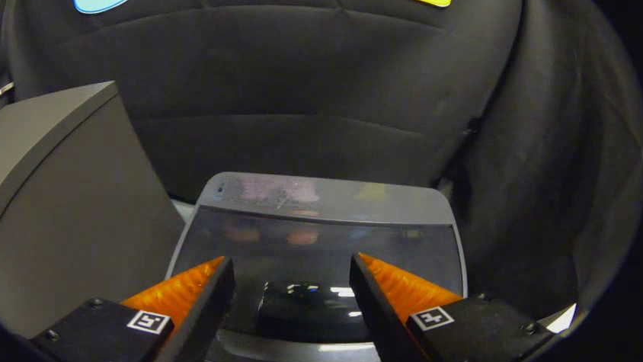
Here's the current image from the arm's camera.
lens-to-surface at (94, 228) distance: 16.2 centimetres
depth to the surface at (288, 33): 51.0 centimetres
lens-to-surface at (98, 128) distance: 16.0 centimetres
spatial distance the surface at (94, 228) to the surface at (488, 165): 105.4 centimetres
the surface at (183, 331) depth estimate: 6.8 centimetres
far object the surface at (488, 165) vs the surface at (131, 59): the surface at (488, 165)
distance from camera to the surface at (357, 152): 83.8 centimetres
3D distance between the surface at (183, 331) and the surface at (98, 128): 21.9 centimetres
